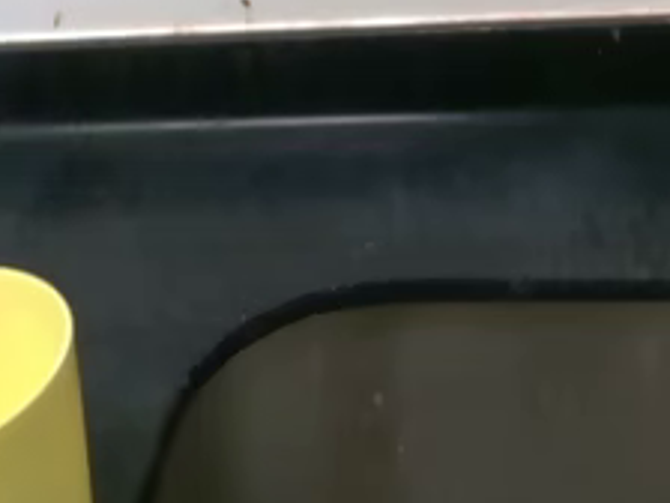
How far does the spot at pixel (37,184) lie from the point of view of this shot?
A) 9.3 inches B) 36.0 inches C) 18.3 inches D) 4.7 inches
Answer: C
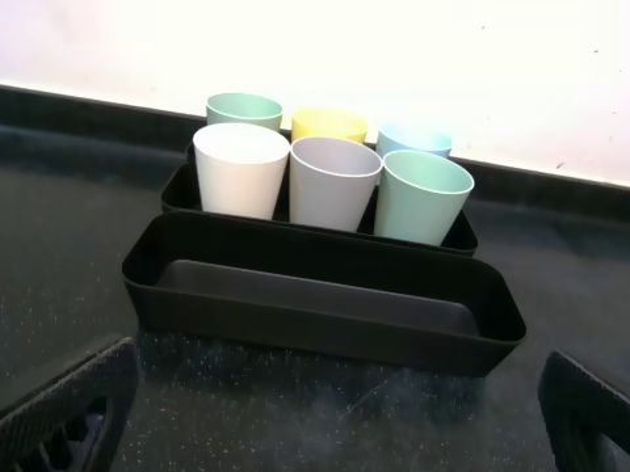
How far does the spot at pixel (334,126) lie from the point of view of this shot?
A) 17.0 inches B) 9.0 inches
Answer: A
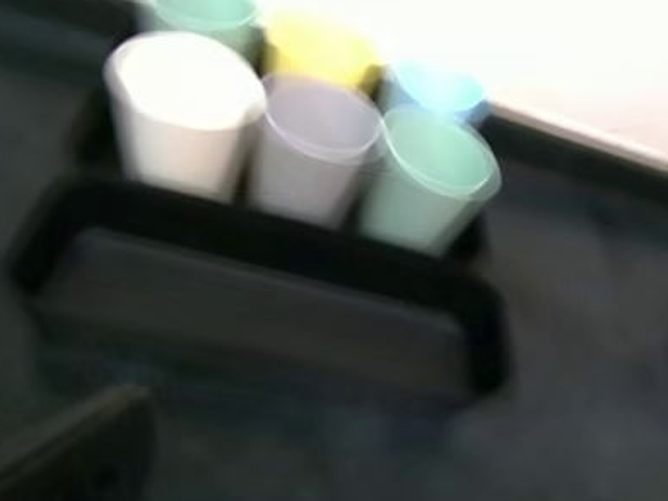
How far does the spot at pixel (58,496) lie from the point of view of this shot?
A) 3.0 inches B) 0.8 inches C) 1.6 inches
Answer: A
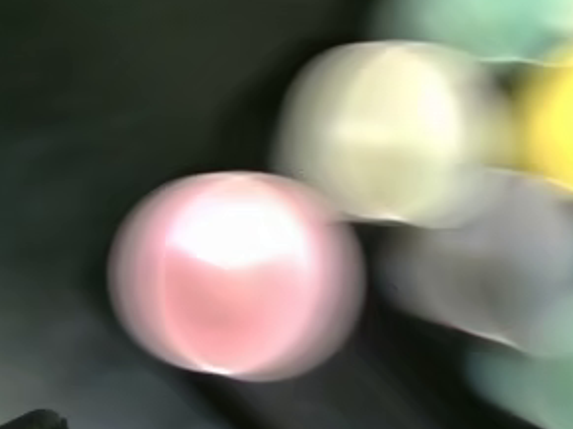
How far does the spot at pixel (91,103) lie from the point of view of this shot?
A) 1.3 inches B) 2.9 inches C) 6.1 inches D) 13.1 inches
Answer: D
